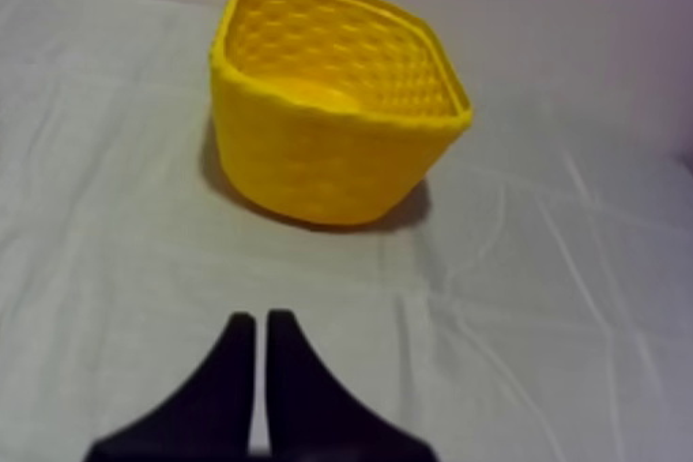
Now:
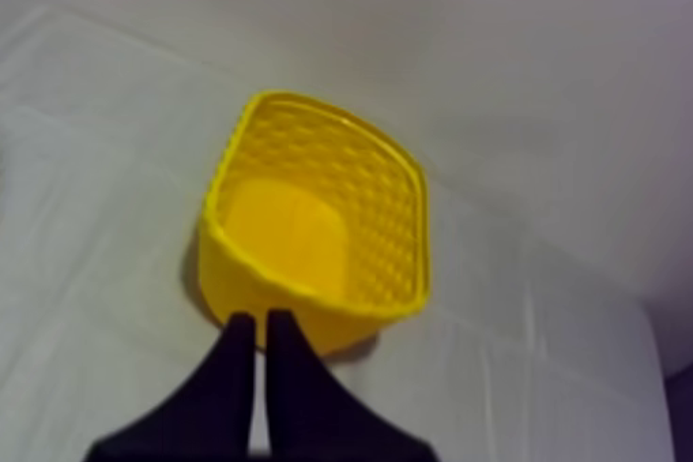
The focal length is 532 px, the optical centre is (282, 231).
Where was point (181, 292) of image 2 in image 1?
[204, 185]
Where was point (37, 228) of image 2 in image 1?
[37, 156]
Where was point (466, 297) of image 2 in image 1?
[505, 159]
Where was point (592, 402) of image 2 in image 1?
[663, 246]
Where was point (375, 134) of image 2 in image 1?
[368, 3]
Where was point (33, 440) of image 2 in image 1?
[62, 365]
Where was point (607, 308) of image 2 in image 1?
[645, 162]
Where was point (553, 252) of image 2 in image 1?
[575, 117]
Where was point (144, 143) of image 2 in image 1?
[136, 69]
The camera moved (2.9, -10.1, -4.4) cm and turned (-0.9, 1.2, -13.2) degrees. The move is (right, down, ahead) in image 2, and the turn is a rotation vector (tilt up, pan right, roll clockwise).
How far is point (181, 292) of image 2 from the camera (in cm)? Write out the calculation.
Same point in image 1: (204, 185)
Lens distortion: small
With the camera's turn undone = (204, 185) rotated by (0.9, -1.2, 13.2) degrees = (206, 159)
Shift in y = 159 − 292 = -133 px
Pixels from centre = 159 − 231 = -72 px
Depth = (focal length × move down − pixels from centre × move ahead) ÷ shift = (532 × (-10.1) − (-72) × (-4.4)) ÷ (-133) = (-5373.2 − 316.8) ÷ (-133) = -5690 ÷ (-133) = 42.8 cm
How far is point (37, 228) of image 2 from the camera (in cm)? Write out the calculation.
Same point in image 1: (37, 156)
Lens distortion: too large to triangulate
Depth ≈ 40.6 cm
